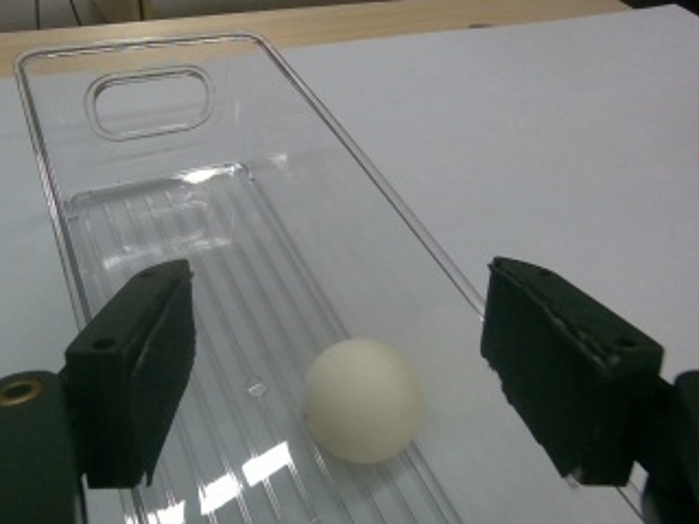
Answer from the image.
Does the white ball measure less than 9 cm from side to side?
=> Yes
